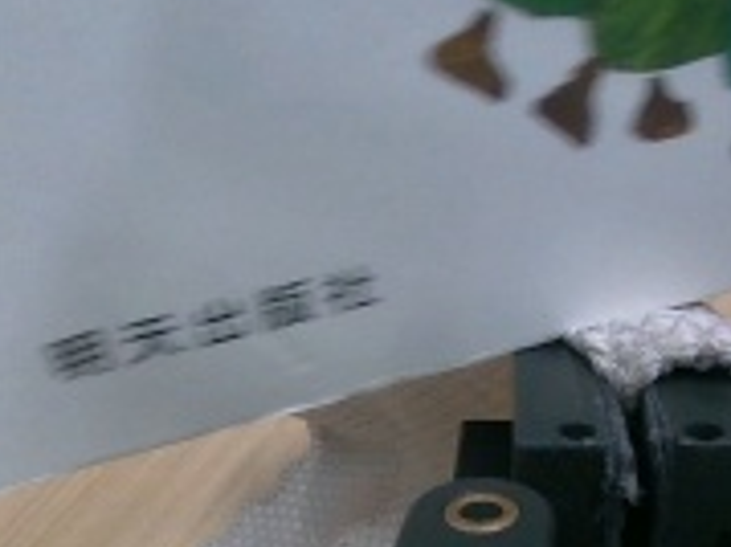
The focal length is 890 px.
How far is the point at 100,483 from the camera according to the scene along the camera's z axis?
243 mm

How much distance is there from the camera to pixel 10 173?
0.307 ft

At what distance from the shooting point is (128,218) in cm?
9.8

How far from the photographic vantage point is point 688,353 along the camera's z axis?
90mm

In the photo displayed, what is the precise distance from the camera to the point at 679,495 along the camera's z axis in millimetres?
75

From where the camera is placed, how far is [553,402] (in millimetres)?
86

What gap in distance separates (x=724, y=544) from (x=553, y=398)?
22mm

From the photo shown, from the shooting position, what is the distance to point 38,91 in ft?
0.30

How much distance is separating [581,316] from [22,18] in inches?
2.35

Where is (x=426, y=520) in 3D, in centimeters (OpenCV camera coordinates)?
(0.5, 2.0, 7.1)

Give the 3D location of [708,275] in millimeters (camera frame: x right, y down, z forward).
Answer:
(37, 0, 92)

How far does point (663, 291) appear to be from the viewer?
3.62 inches

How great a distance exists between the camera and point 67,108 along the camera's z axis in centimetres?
9.2

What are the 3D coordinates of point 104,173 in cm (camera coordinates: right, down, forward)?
(-2.5, -1.0, 9.5)
